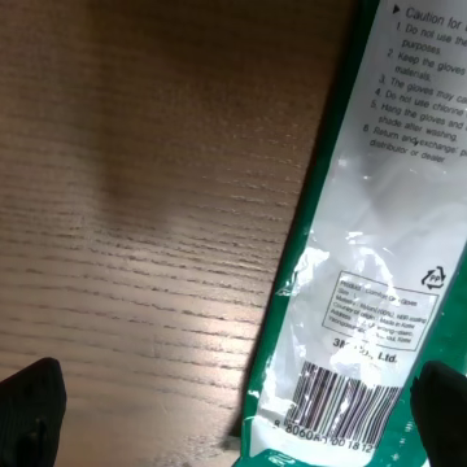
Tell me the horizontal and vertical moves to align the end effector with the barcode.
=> right 4 cm; down 5 cm
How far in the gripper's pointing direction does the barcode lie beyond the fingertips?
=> 4 cm
